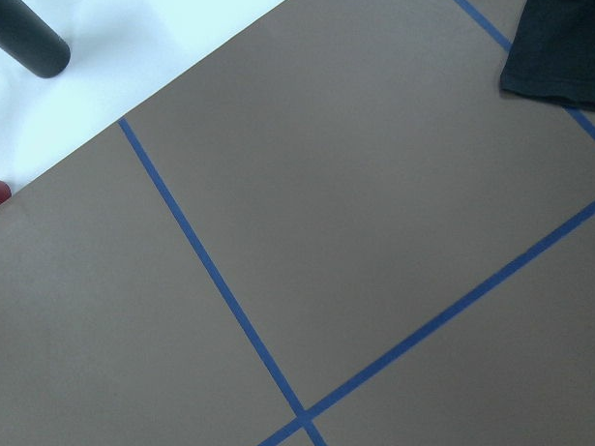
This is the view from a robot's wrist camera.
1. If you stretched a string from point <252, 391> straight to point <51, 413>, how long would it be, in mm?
That's roughly 225 mm.
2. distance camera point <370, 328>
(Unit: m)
Somewhere near 0.449 m.
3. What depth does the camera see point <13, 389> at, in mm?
Around 499 mm.
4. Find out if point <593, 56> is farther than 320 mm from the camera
Yes.
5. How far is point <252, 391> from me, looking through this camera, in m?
Somewhere near 0.457 m.
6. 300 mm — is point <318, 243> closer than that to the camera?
No.
